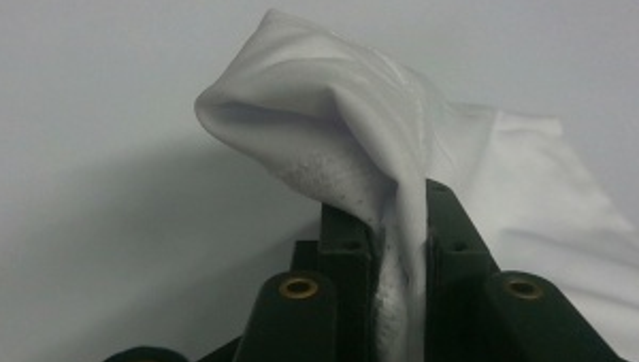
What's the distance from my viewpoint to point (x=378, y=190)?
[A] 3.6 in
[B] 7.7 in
A
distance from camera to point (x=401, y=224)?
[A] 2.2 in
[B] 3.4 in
B
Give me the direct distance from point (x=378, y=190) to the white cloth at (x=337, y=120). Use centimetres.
1.7 cm
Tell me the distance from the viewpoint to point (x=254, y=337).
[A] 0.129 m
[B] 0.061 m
B
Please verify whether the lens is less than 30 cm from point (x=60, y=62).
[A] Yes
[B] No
A
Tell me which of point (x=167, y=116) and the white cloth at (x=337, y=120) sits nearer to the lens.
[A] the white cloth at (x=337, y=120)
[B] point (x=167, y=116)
A
